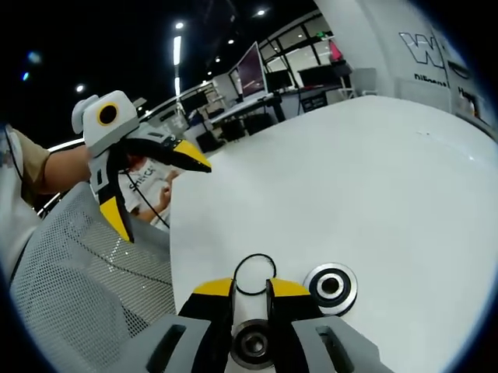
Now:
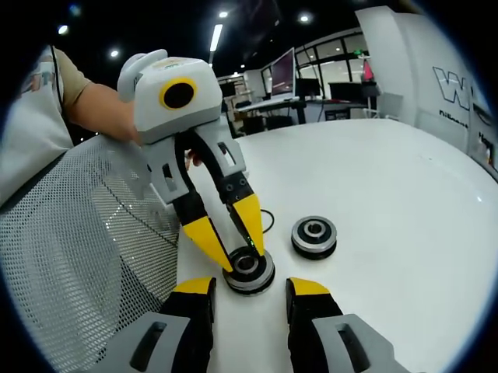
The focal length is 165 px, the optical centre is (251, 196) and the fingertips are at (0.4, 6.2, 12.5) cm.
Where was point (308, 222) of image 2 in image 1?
[322, 276]
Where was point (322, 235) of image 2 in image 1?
[340, 294]
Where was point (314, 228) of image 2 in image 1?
[330, 285]
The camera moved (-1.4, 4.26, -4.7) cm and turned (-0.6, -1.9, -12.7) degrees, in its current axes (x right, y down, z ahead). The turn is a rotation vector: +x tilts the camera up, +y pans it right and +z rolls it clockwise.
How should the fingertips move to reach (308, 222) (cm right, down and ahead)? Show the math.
Same point in image 1: (322, 276)
Lens distortion: too large to triangulate
Estimated depth ≈ 14.7 cm
Right of the camera ≈ 5.4 cm
Down from the camera ≈ 2.4 cm
From the fingertips = (right, down, depth) - fingertips = (5.4, 2.4, 14.7) - (0.4, 6.2, 12.5) = (5.0, -3.8, 2.2) cm
Between the fingers? no
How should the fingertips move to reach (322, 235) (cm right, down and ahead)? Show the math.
Same point in image 1: (340, 294)
Lens distortion: too large to triangulate
Estimated depth ≈ 13.1 cm
Right of the camera ≈ 6.2 cm
Down from the camera ≈ 3.4 cm
From the fingertips = (right, down, depth) - fingertips = (6.2, 3.4, 13.1) - (0.4, 6.2, 12.5) = (5.8, -2.8, 0.6) cm
Between the fingers? no
